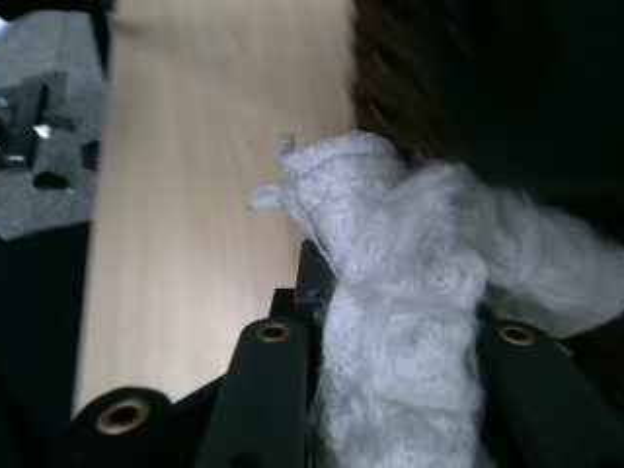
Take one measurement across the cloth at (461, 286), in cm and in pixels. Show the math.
Real size ≈ 5.3 cm
Edge pixels: (324, 323), (618, 244)
Size in the image = sqrt((618 - 324)^2 + (323 - 244)^2) = 304 px
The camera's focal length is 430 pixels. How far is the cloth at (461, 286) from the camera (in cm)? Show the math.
Distance = focal length * real size / size in the image = 430 * 5.3 / 304 = 7.5 cm
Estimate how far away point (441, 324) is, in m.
0.065
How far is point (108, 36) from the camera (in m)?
0.235
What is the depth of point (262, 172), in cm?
17.8
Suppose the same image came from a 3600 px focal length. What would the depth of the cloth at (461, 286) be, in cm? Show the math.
Distance = focal length * real size / size in the image = 3600 * 5.3 / 304 = 62.8 cm
